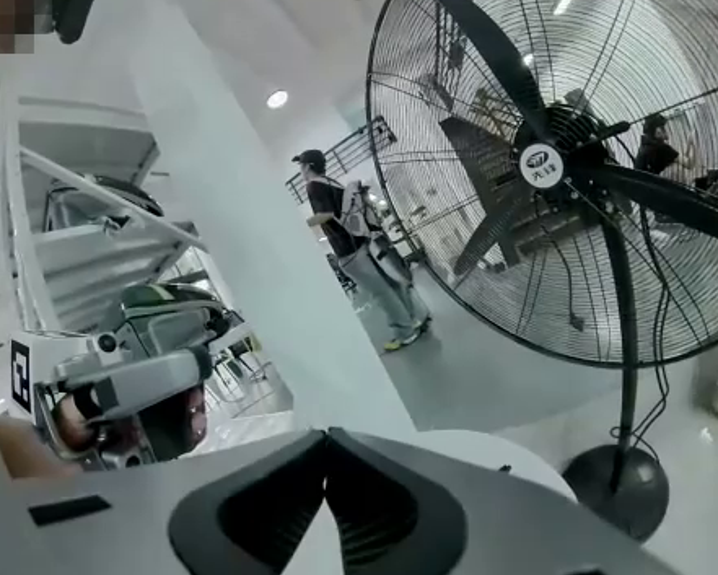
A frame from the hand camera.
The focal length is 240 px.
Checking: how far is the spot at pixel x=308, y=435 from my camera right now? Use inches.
3.5 in
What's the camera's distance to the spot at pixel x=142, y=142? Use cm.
66.7 cm
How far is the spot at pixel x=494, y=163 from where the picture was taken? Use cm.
39.1 cm
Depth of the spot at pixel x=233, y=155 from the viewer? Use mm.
604 mm
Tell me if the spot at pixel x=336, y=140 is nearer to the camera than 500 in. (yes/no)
Yes
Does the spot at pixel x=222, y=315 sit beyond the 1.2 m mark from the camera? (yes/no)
No
